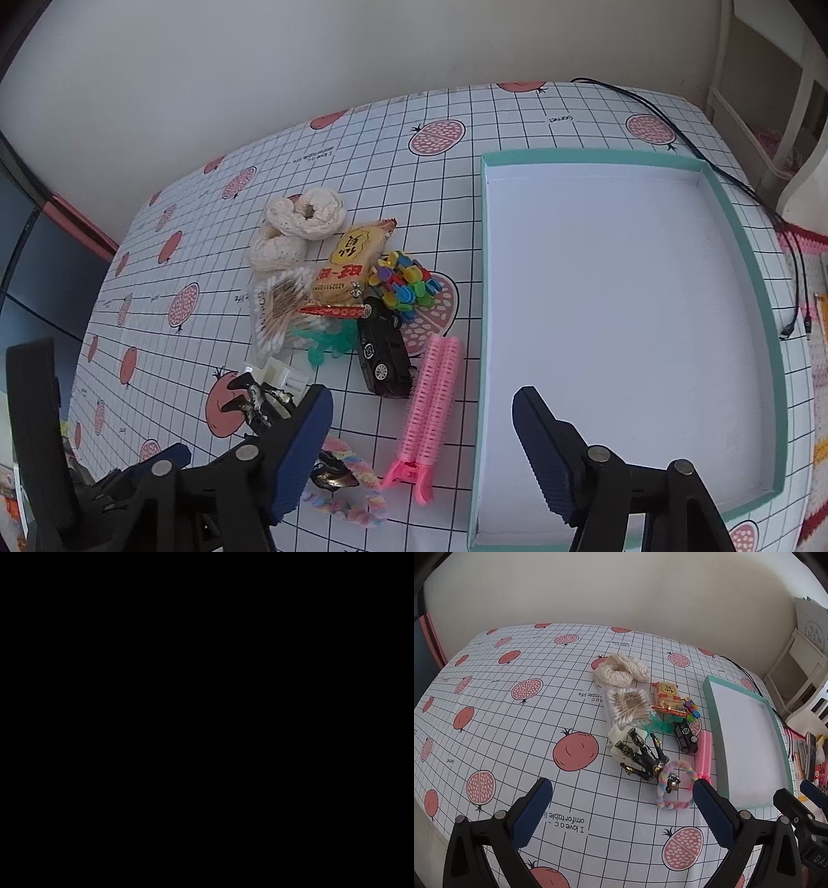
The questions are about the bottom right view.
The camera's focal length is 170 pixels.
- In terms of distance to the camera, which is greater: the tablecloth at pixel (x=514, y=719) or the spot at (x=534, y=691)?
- the spot at (x=534, y=691)
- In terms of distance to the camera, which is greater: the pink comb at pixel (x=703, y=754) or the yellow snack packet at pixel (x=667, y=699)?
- the yellow snack packet
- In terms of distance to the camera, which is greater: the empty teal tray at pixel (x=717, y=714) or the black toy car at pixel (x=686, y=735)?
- the empty teal tray
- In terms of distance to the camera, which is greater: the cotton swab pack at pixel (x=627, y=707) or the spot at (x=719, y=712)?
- the spot at (x=719, y=712)
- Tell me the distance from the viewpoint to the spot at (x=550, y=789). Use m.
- approximately 0.094 m
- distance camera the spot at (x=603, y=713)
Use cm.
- approximately 25.9 cm
